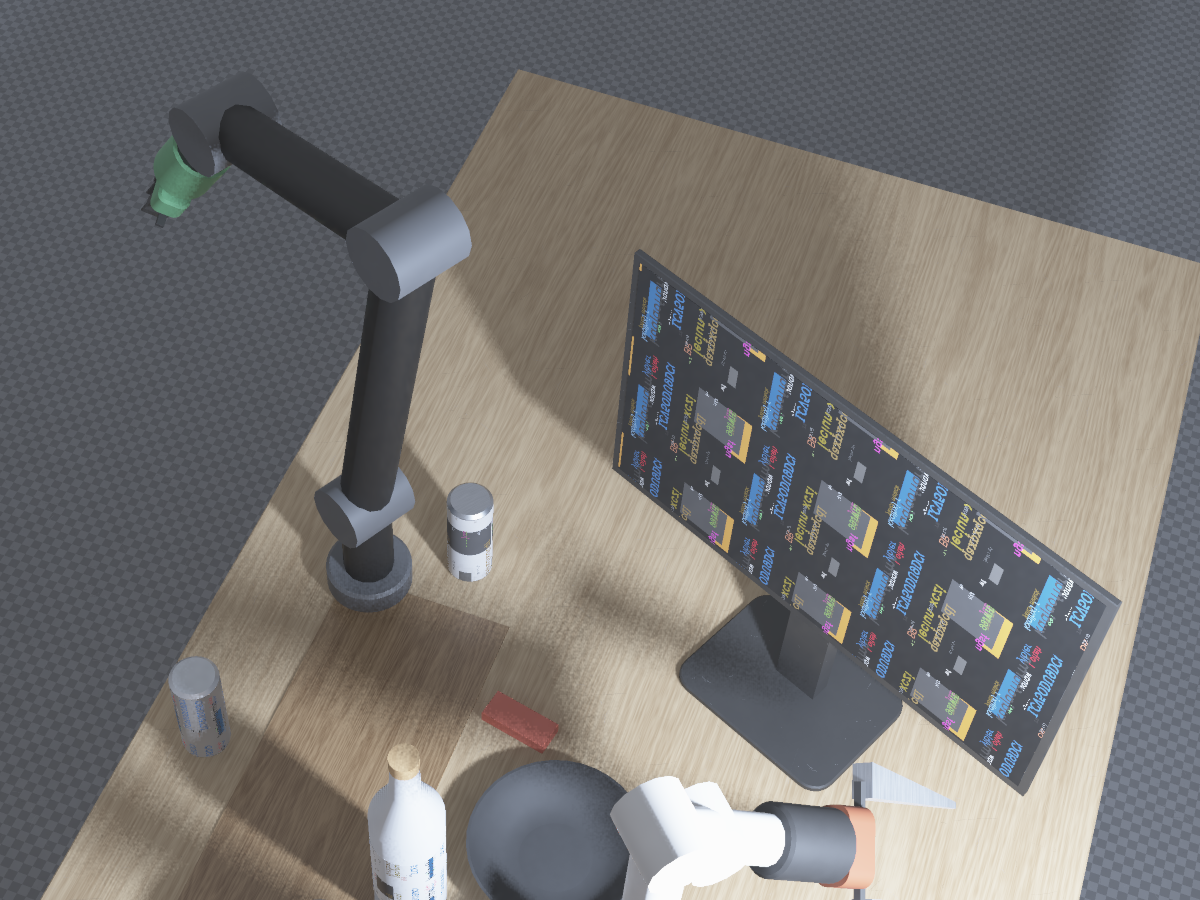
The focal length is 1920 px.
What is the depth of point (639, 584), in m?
2.29
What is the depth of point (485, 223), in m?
2.63
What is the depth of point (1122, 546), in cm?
235.9
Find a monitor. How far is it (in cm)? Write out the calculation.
Position in the image: (842, 557)
Edge pixels: (615, 440), (1045, 755)
Apparent span = √((1045 - 615)² + (755 - 440)²) = 533 px
Actual span ≈ 58.2 cm
Distance from the camera = focal length × actual span / apparent span = 1920 × 58.2 / 533 = 209.7 cm
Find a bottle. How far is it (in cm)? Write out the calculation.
Position in the image: (407, 833)
Edge pixels: (368, 822), (445, 821)
Apparent span = √((445 - 368)² + (822 - 821)²) = 77 px
Actual span ≈ 7.4 cm
Distance from the camera = focal length × actual span / apparent span = 1920 × 7.4 / 77 = 184.5 cm
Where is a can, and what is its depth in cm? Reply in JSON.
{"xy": [469, 531], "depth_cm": 218.6}
